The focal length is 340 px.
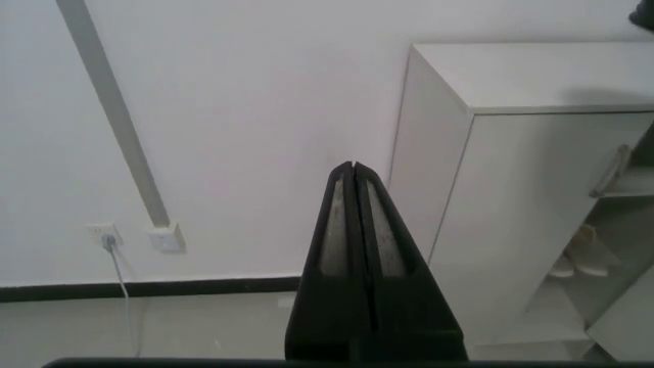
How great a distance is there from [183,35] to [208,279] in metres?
0.632

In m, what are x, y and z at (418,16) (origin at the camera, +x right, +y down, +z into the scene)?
(0.149, -0.275, 0.530)

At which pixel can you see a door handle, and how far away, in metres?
(610, 172), 0.422 metres

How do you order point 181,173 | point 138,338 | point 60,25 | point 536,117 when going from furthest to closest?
point 138,338, point 181,173, point 60,25, point 536,117

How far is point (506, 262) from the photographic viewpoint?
53.4cm

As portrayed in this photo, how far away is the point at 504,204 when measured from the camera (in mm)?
443

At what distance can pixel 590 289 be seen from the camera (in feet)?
2.476

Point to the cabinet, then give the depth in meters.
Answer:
[511, 174], 0.408 meters

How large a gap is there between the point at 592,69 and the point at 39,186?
3.260ft

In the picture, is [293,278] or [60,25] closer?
[60,25]

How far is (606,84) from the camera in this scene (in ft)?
1.305

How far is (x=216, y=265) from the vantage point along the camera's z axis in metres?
0.884

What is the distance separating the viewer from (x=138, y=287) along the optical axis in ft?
3.008

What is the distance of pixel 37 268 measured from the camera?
0.857 metres

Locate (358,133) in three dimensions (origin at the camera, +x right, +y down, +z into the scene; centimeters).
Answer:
(6.5, -10.9, 65.4)

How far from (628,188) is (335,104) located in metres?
0.524

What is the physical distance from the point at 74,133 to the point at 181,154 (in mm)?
192

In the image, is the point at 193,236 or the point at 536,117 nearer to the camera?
the point at 536,117

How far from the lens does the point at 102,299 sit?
0.938 meters
